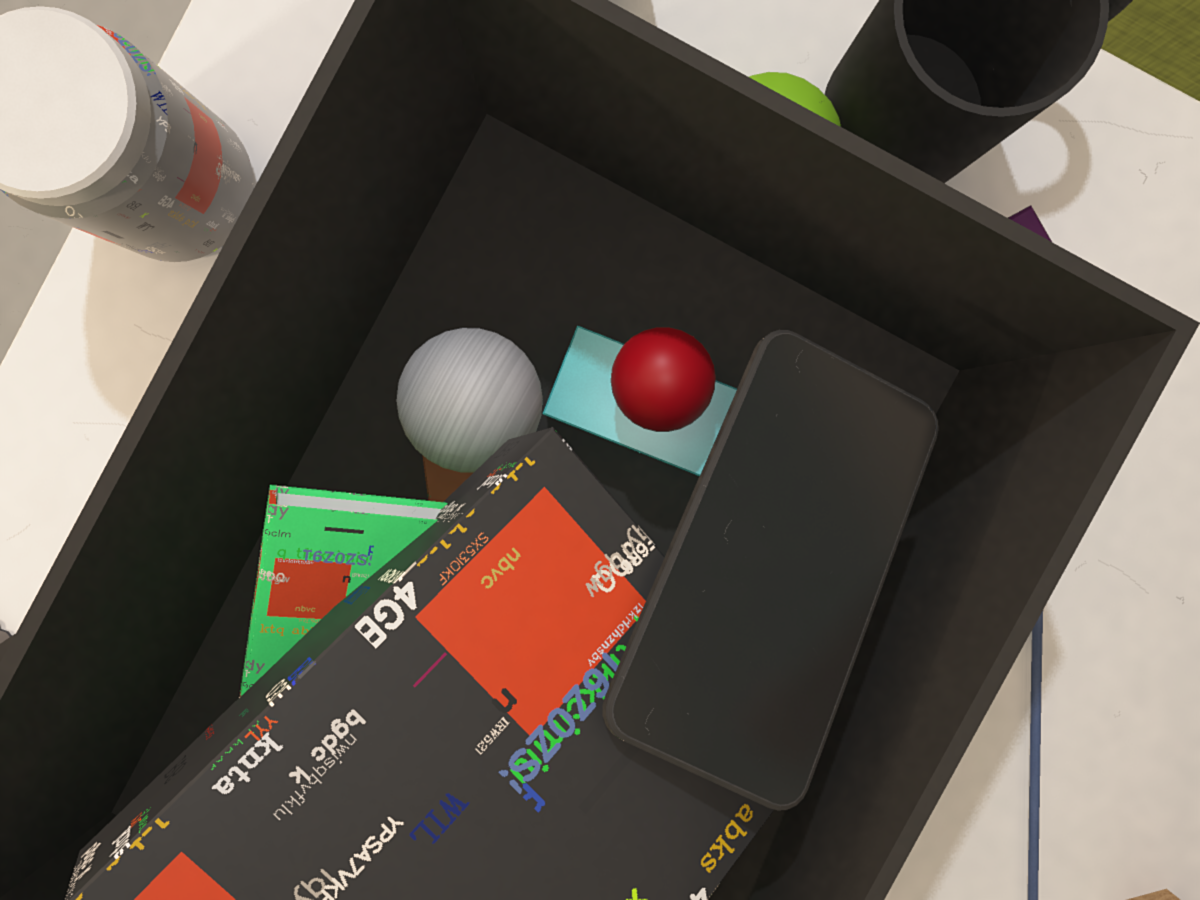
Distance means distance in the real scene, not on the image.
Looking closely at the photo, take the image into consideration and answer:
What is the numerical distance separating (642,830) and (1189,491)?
319 mm

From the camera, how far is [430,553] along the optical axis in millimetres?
278

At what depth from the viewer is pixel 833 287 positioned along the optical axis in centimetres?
42.1

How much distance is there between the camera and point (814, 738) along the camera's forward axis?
0.301 meters

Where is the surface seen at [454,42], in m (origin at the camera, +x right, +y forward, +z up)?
(-0.054, 0.355, 0.151)

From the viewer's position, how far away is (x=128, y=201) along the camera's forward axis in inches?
13.96

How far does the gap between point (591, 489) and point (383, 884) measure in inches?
5.02

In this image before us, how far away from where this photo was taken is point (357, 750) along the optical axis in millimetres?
266

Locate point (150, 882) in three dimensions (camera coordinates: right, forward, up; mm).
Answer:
(-114, 243, -110)

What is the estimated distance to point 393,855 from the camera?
0.877ft

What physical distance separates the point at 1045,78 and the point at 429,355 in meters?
0.263

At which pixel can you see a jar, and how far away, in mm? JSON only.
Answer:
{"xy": [113, 140], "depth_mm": 333}

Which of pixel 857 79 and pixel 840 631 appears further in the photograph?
pixel 857 79

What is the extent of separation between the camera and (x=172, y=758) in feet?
1.465

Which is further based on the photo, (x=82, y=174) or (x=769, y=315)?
(x=769, y=315)

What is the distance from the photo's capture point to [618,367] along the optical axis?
0.382 meters

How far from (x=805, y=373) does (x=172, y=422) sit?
20.3 cm

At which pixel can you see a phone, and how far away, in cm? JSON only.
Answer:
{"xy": [773, 573], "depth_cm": 30.7}
